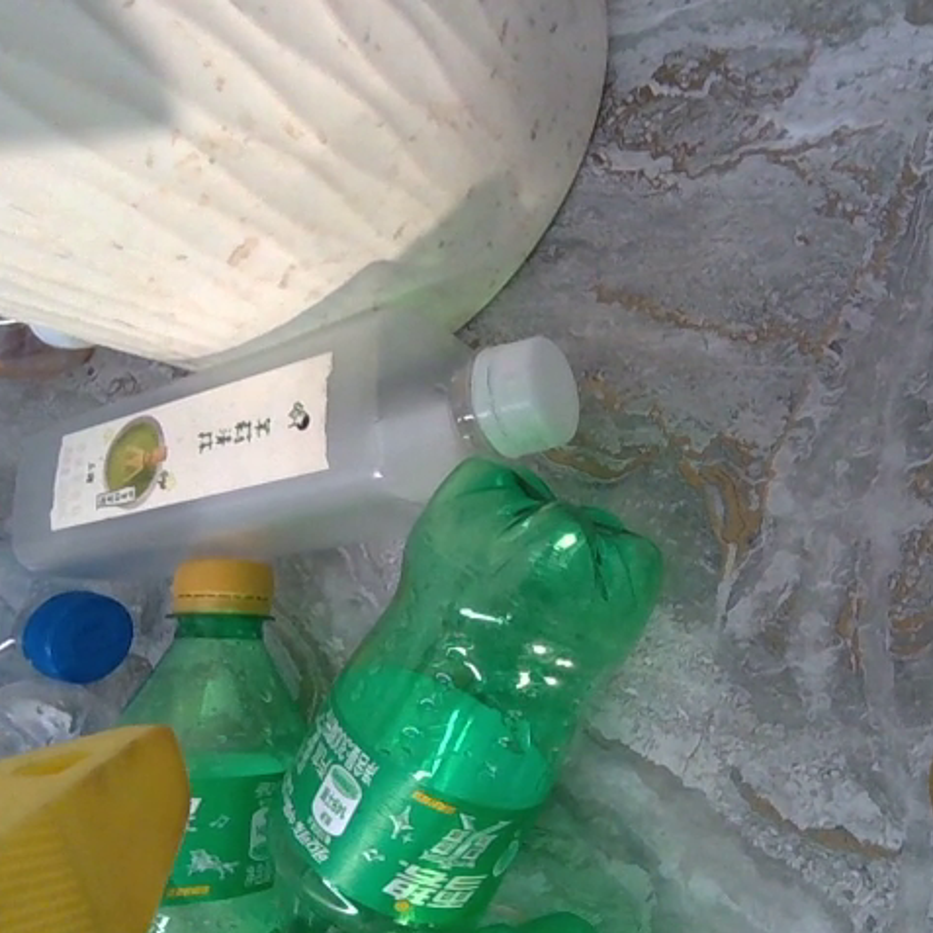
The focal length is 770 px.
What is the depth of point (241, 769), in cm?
21.2
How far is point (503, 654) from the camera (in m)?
0.168
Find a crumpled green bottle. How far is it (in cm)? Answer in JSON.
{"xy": [462, 726], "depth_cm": 16.7}
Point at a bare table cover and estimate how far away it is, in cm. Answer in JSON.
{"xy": [902, 392], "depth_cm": 19.0}
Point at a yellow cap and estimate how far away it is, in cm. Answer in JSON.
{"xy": [223, 585], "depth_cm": 23.2}
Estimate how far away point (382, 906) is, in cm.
16.6
